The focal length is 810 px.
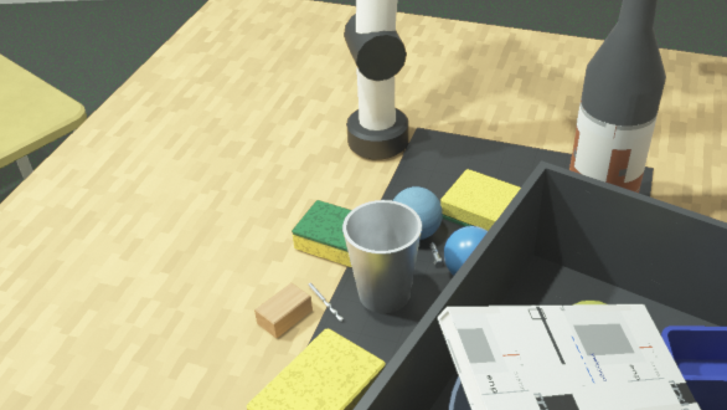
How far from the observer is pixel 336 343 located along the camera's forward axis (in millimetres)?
736

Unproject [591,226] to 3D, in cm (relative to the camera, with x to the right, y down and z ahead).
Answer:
(22.3, 2.1, 78.1)

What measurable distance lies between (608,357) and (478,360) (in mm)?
117

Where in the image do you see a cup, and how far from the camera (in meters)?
(382, 268), 0.746 meters

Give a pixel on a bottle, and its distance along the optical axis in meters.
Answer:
(623, 86), 0.742 meters

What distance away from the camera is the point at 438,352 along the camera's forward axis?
2.208 feet

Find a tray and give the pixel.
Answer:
(726, 360)

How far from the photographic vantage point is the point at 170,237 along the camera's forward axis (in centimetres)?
89.8

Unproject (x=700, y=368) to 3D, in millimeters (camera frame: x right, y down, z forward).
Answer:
(308, 149, 723)

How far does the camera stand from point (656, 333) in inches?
23.98

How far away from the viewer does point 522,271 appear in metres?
0.83

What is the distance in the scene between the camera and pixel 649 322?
61.4 centimetres

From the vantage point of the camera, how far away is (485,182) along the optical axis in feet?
2.96

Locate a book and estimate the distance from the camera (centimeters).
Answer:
(576, 399), 52.7 centimeters

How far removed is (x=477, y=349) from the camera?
0.52 metres

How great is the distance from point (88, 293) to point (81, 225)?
0.11 metres
